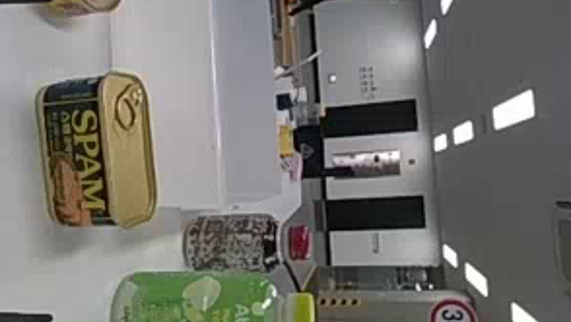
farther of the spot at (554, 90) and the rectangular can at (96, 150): the spot at (554, 90)
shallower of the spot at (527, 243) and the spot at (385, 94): the spot at (527, 243)
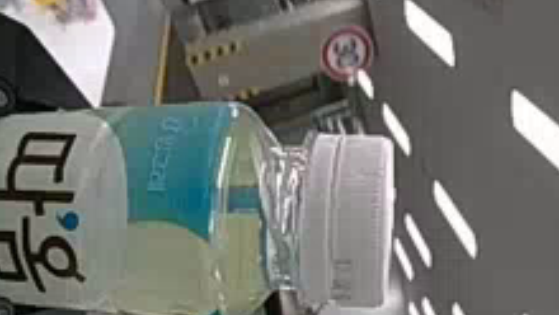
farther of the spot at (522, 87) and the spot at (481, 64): the spot at (481, 64)
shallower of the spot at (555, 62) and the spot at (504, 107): the spot at (555, 62)
